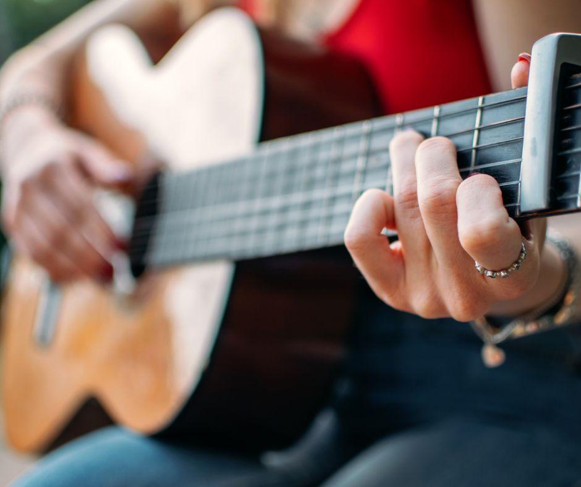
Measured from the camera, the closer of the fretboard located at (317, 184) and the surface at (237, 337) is the fretboard located at (317, 184).
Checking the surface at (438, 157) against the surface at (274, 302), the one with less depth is the surface at (438, 157).
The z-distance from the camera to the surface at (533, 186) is 551 millimeters.
